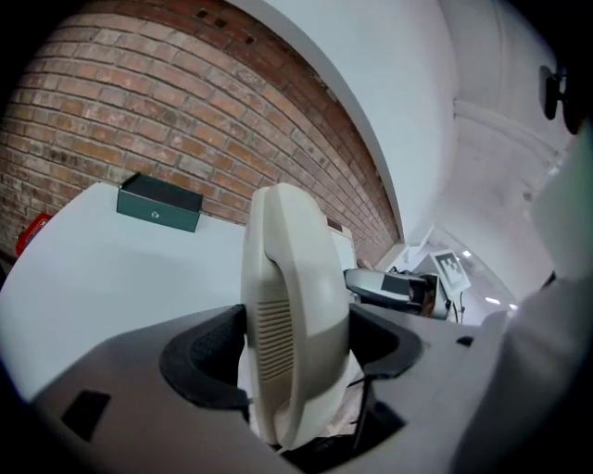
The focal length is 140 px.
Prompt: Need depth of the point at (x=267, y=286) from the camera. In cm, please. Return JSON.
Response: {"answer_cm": 7.8}

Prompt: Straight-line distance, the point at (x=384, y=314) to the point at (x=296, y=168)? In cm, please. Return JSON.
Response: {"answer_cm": 63.2}

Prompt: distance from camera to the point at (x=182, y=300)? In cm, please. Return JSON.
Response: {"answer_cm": 22.9}

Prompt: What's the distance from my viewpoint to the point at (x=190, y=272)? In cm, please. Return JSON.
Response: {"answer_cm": 29.1}

